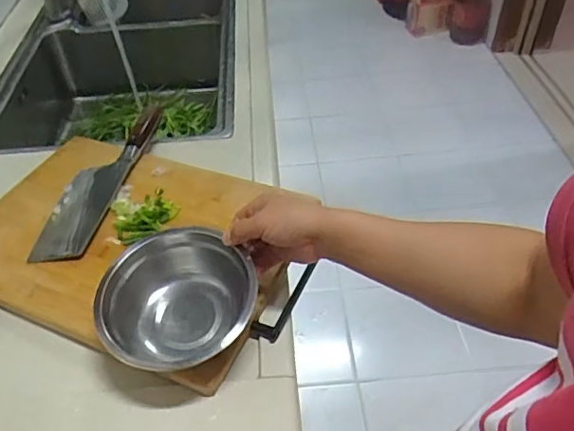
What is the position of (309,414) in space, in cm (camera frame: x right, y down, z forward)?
(5.6, 49.1, 133.6)

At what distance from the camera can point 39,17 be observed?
1.20 m

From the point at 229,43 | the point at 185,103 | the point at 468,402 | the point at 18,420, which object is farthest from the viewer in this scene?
the point at 468,402

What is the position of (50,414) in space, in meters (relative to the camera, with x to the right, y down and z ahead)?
(-0.228, 0.192, 0.514)

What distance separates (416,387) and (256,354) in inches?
37.90

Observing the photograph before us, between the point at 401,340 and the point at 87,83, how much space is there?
3.279 ft

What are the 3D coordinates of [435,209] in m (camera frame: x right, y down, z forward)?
(0.530, -0.022, 1.941)

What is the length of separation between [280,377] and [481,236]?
23.0 centimetres

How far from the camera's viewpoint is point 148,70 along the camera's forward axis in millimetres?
1284

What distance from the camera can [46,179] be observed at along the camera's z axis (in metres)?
0.73

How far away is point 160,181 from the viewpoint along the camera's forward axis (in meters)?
0.69

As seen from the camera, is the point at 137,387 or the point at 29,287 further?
the point at 29,287

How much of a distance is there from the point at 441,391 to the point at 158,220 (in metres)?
1.00

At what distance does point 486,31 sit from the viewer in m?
2.32

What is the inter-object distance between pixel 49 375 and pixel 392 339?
1064 mm

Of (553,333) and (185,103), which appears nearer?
(553,333)

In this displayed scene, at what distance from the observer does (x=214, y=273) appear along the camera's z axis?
55.0 cm

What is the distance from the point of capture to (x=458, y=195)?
1960mm

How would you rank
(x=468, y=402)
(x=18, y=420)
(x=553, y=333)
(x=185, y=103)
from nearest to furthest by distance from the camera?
(x=553, y=333)
(x=18, y=420)
(x=185, y=103)
(x=468, y=402)

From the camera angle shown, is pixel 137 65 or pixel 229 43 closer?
pixel 229 43

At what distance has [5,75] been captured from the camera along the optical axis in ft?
3.18

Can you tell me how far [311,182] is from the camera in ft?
6.51

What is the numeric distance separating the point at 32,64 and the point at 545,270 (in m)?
1.00
